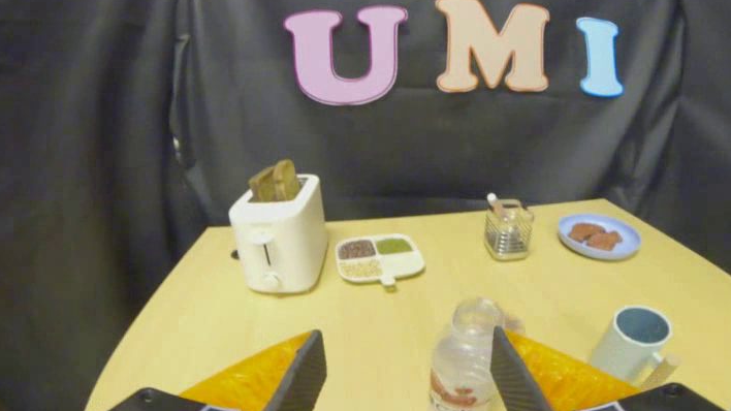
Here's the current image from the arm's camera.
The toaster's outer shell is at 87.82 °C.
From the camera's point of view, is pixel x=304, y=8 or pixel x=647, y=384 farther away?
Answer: pixel x=304, y=8
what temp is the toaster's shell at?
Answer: 87.82 °C
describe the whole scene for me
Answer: A light yellow tabletop stands in front of a black cloth backdrop with colorful letters hung on it. On the table are a white toaster with bread in it, a divided dish, a small glass holder, a clear bottle, a mug and a plate of brown food. Two gripper fingers with orange parts reach in from the bottom.
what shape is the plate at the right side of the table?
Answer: round
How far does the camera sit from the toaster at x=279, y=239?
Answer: 48 centimeters
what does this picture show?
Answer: A gripper's view of a table set with kitchen items, with a dark cloth backdrop behind it.
